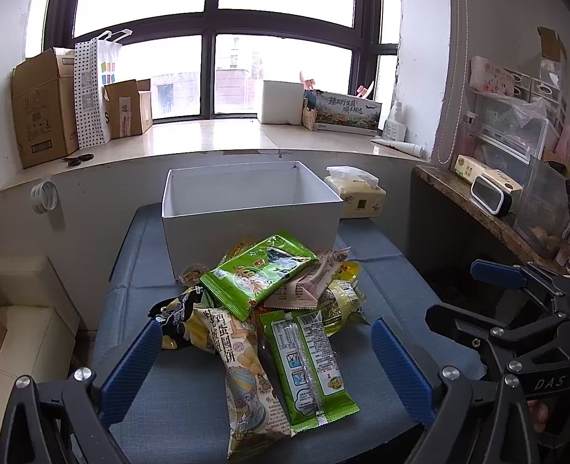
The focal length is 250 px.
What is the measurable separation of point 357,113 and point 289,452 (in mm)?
1061

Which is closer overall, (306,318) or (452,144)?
(306,318)

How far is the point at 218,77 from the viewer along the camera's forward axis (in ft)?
3.112

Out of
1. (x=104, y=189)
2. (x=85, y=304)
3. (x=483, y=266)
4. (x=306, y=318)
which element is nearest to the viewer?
(x=483, y=266)

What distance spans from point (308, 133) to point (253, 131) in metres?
0.192

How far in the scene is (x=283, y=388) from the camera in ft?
0.808

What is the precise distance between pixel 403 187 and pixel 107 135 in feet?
3.435

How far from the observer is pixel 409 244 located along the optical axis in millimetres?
972

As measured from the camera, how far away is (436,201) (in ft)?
2.892

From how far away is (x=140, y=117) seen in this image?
0.721 m

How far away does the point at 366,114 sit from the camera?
0.935 m

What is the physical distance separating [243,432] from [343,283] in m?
0.235

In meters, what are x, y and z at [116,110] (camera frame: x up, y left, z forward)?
(0.442, 0.580, 0.673)

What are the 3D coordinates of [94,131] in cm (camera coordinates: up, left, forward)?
(35.6, 64.1, 63.5)

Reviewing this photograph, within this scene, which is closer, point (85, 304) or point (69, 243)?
point (69, 243)

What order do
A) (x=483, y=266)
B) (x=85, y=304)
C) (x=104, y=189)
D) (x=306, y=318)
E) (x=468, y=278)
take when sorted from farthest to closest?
(x=468, y=278) → (x=85, y=304) → (x=104, y=189) → (x=306, y=318) → (x=483, y=266)

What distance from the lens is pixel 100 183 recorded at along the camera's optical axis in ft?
1.702

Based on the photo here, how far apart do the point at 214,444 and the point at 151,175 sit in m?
0.581

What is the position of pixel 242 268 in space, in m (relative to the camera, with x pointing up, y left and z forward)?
(-0.046, 0.053, 0.311)

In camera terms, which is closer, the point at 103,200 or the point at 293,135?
the point at 103,200

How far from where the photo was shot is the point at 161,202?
60.4 cm

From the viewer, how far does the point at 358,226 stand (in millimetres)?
592

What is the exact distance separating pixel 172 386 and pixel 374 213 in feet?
1.891
